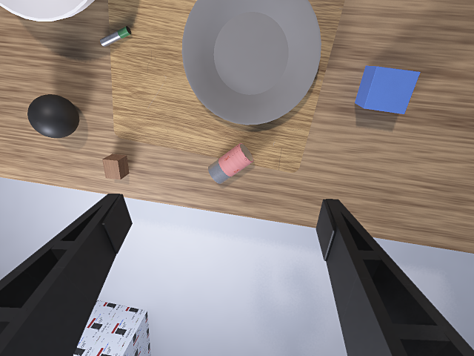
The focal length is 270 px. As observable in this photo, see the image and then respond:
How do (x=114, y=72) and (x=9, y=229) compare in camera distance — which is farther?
(x=9, y=229)

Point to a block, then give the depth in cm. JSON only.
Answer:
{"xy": [115, 166], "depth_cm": 41.7}

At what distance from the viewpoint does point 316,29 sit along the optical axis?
1.001 ft

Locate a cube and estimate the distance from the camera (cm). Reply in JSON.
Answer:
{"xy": [386, 89], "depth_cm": 29.6}

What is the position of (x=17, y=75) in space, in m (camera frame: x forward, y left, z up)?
(0.411, 0.340, 0.159)

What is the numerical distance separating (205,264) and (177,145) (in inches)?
47.23

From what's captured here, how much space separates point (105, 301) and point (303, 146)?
1.878 m

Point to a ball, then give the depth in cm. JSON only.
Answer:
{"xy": [53, 116], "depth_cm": 36.7}

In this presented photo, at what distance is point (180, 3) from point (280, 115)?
18.8 cm

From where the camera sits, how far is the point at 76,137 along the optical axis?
0.438 metres

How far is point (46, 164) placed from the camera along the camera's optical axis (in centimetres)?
46.9

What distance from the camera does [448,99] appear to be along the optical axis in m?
0.330

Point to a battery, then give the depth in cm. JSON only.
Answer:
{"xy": [230, 163], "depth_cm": 37.6}

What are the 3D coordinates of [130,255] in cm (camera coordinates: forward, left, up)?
(154.8, 62.3, -45.1)

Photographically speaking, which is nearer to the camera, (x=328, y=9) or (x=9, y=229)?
(x=328, y=9)

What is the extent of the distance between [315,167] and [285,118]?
0.276ft

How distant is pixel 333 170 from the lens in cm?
38.9

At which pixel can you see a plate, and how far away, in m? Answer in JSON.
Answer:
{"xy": [251, 56], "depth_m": 0.343}

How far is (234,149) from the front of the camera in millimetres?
374

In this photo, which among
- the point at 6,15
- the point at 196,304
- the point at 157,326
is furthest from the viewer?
the point at 157,326

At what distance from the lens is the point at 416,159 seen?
364mm

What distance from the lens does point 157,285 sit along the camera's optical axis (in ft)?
5.284
